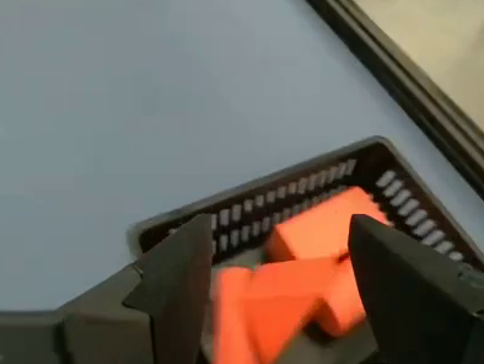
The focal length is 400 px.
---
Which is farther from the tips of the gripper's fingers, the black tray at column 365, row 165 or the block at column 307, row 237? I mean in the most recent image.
black tray
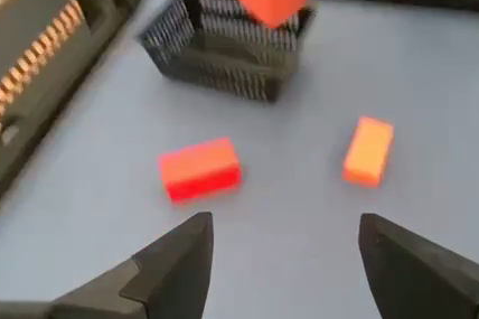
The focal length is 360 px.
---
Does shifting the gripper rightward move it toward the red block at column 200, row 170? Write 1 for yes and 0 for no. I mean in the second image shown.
0
